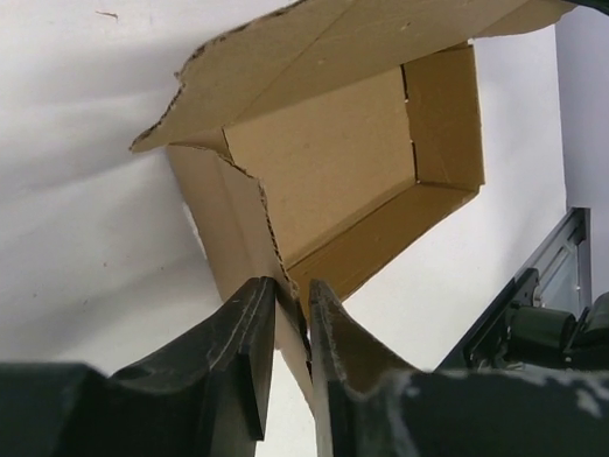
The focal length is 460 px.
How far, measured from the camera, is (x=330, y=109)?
0.863ft

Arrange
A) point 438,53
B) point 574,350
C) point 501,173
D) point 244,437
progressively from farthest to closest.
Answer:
point 501,173 → point 574,350 → point 438,53 → point 244,437

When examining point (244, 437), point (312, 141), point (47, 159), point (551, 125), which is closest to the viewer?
point (244, 437)

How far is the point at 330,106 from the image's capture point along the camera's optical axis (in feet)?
0.862

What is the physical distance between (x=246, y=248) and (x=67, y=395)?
129 mm

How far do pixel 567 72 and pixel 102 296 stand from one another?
67.2cm

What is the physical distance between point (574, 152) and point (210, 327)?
2.327 feet

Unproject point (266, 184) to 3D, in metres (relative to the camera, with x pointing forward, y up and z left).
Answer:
(0.237, 0.023, 0.020)

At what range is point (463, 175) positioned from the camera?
310 mm

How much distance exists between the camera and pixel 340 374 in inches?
2.81

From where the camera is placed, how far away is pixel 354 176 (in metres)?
0.282

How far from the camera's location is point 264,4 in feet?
0.798

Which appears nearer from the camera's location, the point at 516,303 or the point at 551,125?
the point at 516,303

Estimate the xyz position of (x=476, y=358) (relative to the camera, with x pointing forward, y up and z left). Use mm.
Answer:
(447, -128, -170)

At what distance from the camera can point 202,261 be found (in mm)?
222

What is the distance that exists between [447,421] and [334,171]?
24.3cm

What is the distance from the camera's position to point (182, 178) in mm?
204

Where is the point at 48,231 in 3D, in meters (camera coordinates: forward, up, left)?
(0.172, -0.001, 0.097)

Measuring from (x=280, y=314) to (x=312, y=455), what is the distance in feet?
0.595

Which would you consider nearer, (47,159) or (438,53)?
(47,159)

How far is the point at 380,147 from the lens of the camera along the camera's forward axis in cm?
29.9

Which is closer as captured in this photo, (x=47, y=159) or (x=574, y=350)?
(x=47, y=159)

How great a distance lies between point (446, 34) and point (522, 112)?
1.116 feet
